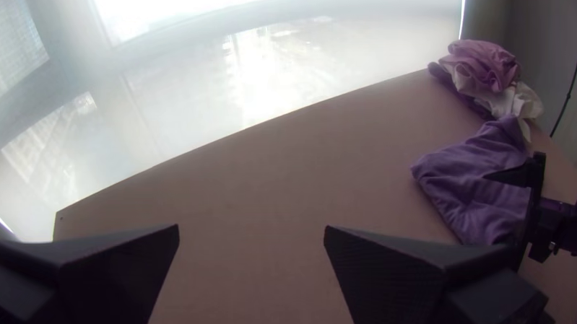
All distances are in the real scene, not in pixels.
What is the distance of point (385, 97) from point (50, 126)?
2.485ft

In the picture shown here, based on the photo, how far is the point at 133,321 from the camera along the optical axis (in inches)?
2.24

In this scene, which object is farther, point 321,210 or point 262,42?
point 262,42

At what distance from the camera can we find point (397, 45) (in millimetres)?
693

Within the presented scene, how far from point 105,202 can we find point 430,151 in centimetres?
59.0

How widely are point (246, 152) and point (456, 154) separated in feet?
1.21

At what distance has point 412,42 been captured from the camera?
71.9 centimetres

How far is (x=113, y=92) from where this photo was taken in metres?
0.41

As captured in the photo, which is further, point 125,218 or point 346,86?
point 346,86

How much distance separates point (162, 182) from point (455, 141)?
55.3 centimetres

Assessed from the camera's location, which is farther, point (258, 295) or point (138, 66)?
point (138, 66)

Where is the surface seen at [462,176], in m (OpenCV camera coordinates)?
(0.270, 0.019, 0.315)

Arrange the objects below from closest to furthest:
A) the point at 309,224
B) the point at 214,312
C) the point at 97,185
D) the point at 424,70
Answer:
the point at 214,312 < the point at 309,224 < the point at 97,185 < the point at 424,70

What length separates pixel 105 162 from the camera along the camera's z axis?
0.48m

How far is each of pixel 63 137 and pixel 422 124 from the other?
77.2 centimetres

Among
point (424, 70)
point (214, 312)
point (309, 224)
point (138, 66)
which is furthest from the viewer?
point (424, 70)

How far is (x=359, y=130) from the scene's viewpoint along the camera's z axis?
442mm

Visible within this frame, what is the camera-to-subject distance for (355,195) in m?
0.35

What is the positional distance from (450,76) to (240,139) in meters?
0.55

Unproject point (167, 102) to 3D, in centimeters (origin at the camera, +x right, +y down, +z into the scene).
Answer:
(-26.0, -13.4, 48.5)

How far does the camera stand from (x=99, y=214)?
0.34 metres

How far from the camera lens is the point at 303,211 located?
1.093 ft

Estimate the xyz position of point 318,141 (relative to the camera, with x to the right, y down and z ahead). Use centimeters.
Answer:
(5.3, -3.6, 42.8)
